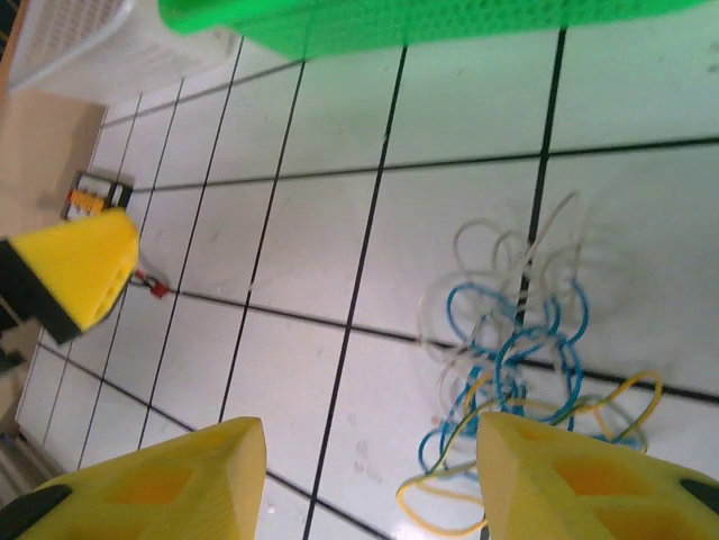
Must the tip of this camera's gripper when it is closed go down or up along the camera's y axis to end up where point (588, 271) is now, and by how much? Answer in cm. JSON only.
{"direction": "up", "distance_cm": 3.6}

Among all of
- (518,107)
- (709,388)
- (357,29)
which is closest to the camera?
(709,388)

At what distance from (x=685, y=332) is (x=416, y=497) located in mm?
138

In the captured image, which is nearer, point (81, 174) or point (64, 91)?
point (64, 91)

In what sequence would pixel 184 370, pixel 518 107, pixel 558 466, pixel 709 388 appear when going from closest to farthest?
1. pixel 558 466
2. pixel 709 388
3. pixel 518 107
4. pixel 184 370

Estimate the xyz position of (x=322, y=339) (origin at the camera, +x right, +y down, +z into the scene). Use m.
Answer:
(-0.022, 0.040, 0.276)

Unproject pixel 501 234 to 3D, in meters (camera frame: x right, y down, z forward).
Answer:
(0.071, -0.020, 0.220)

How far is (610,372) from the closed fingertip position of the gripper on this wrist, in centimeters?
13.1

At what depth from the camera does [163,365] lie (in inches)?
14.96

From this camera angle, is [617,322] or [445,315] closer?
[617,322]

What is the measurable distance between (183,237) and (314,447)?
23.9 centimetres

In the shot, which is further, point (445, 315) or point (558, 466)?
point (445, 315)

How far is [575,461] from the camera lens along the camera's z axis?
0.070 metres

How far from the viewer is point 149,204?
1.528 feet

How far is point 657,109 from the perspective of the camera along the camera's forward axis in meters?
0.189

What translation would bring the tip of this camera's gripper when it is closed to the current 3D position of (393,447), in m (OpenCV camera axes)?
(0.016, 0.055, 0.136)

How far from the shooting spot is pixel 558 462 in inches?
2.73

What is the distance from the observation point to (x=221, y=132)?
40.7 cm

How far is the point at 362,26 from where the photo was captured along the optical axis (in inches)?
10.16

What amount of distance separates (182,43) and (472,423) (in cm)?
38.8

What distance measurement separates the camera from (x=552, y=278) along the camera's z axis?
0.200 m

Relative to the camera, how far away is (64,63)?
0.408 m

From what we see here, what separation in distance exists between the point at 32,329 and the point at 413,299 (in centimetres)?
62.1

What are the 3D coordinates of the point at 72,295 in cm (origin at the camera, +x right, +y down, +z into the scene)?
(-14.5, 1.0, 22.2)

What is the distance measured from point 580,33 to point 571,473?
0.224m

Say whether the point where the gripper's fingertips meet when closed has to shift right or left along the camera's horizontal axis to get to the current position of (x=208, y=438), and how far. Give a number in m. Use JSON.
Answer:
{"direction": "left", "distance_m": 0.029}

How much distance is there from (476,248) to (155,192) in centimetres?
36.7
